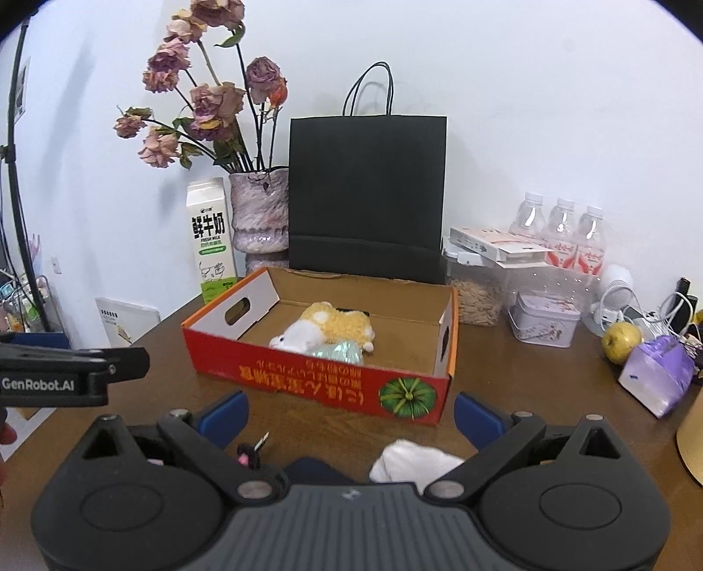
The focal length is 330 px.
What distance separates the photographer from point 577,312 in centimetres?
43.2

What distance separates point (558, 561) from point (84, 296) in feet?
5.117

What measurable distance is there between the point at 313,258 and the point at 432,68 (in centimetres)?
40.4

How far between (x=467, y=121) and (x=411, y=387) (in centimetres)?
45.6

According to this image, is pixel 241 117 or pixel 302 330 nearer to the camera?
pixel 302 330

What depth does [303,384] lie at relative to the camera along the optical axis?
0.351 m

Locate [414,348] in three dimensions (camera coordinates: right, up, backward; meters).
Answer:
(0.088, -0.047, -0.463)

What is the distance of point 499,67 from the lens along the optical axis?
1.297 ft

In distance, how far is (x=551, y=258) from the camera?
477mm

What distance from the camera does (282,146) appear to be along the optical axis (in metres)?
0.576

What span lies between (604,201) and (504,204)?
205mm

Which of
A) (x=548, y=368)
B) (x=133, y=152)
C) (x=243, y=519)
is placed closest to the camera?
(x=243, y=519)

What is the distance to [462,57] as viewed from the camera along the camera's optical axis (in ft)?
1.334

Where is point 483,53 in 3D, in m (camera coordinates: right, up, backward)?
(0.224, 0.453, -0.391)

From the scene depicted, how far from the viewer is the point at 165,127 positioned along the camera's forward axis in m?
0.417

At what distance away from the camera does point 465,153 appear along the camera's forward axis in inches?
19.40

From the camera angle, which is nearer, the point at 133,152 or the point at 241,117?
the point at 241,117

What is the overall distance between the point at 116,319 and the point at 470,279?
119.9 cm

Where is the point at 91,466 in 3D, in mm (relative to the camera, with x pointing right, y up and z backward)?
(-58, -33, -49)

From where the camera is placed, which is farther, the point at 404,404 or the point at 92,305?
the point at 92,305

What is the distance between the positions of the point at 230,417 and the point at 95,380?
7.4 centimetres

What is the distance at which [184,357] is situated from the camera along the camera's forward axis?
43.7 cm

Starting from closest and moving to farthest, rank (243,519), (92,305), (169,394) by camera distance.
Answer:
(243,519)
(169,394)
(92,305)
